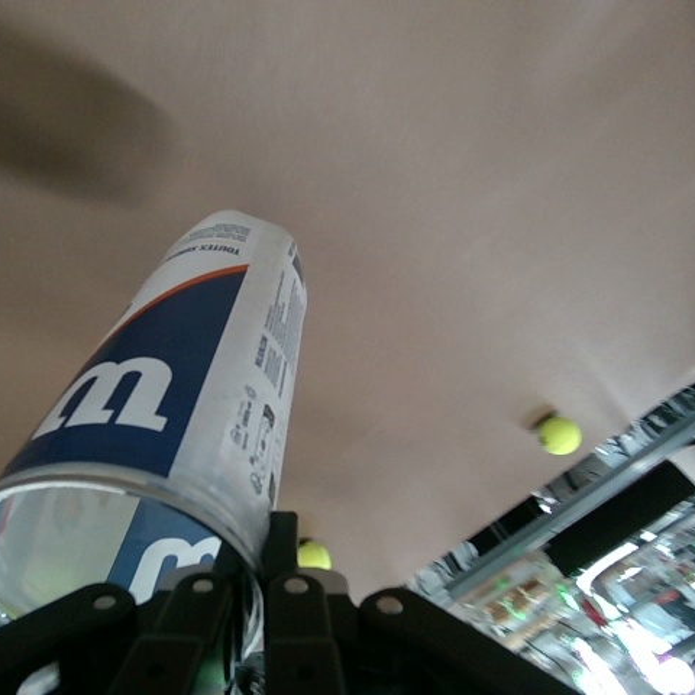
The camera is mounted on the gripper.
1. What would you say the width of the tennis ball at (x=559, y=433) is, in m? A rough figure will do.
It measures about 0.07 meters.
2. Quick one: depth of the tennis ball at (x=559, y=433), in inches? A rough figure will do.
39 inches or so.
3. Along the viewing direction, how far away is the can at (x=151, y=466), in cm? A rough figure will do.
Estimated at 12 centimeters.
